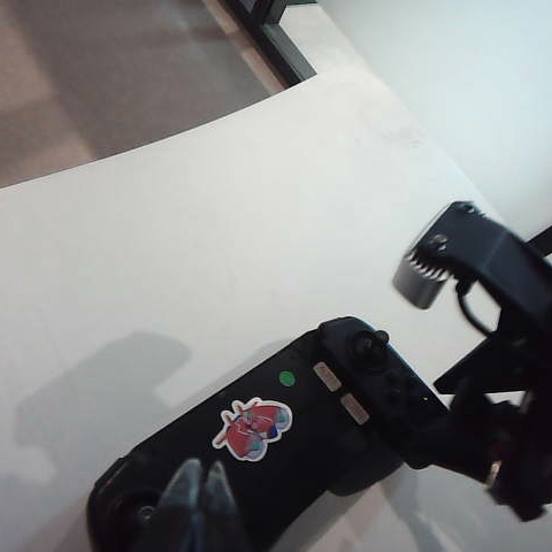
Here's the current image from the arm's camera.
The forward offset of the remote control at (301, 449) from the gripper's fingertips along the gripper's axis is 5.9 in.
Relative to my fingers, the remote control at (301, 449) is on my right.
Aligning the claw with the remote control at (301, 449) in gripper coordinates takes 1.4 in to the right and 6.0 in down.
